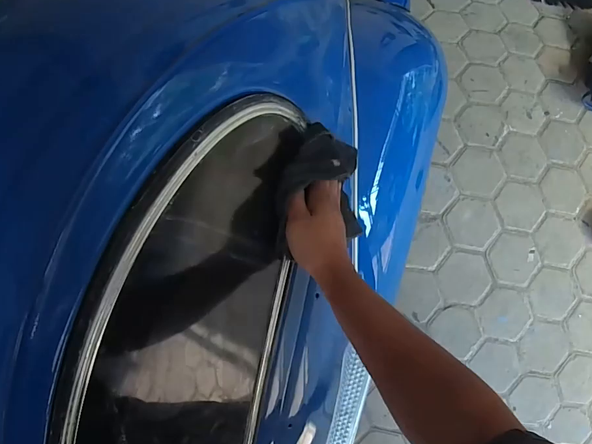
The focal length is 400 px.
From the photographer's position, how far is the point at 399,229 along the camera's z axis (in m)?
0.839

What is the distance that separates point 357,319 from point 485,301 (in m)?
1.036

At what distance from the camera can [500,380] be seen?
1186 mm

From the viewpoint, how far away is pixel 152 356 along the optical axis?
2349 mm

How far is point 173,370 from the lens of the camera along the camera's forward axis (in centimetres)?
220.0

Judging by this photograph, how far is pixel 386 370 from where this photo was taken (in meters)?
0.406

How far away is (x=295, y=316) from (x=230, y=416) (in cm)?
18.0

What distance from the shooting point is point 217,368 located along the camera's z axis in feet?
6.313

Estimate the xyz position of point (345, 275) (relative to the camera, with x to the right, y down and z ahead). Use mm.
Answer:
(58, 62, 464)

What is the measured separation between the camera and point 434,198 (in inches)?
55.37

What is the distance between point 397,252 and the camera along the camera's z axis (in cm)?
87.5

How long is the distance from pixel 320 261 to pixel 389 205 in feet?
1.227

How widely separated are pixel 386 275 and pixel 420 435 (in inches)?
22.23

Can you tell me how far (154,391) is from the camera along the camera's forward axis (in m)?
2.334

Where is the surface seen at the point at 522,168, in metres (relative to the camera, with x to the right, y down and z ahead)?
(0.833, -0.231, 1.329)

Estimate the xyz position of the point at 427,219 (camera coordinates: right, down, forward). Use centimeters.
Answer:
(47.4, -1.7, 139.9)

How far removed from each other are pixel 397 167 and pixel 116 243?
2.016 ft
